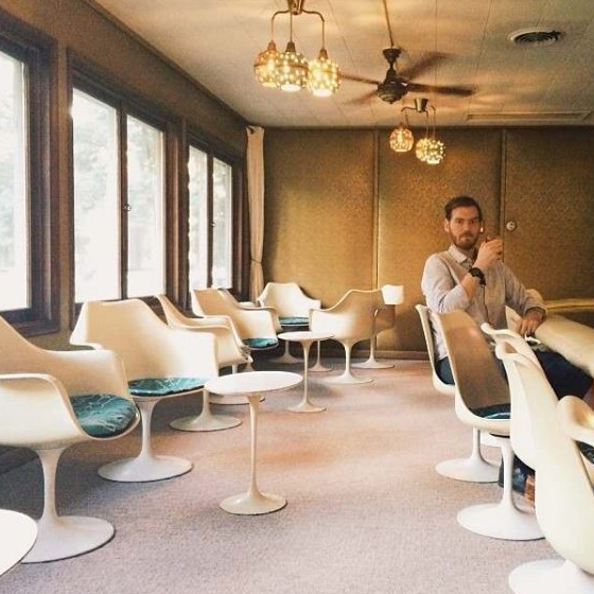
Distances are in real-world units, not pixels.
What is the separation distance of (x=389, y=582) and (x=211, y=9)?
3.68 meters

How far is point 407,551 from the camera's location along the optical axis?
2.74 m

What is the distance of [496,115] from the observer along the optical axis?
7.54 meters

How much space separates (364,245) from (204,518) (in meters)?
5.76

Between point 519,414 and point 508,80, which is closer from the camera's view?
point 519,414

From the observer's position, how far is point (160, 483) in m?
3.57

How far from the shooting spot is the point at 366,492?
11.3 feet

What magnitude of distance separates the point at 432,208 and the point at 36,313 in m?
5.45

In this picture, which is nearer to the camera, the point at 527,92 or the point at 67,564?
the point at 67,564

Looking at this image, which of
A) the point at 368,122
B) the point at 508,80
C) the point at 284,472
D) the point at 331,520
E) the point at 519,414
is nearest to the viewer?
the point at 519,414

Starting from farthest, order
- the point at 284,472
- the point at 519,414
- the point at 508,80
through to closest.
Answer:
1. the point at 508,80
2. the point at 284,472
3. the point at 519,414

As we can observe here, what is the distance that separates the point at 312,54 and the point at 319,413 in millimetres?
2835

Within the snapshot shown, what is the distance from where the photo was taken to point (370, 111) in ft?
24.5

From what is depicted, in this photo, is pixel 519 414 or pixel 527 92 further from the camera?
pixel 527 92

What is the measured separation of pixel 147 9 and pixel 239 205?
382 cm

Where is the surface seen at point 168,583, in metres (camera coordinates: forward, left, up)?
(2.45, 0.46, -1.02)

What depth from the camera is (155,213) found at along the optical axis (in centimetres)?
601

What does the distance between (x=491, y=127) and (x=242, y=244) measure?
10.9ft

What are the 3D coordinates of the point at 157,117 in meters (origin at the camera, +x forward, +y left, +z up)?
(5.76, 1.17, 1.51)

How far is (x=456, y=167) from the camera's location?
27.2ft

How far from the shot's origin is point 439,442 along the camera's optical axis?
4.39 m

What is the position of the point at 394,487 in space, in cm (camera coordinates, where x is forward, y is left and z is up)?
(352, -50, -98)

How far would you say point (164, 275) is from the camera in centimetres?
603
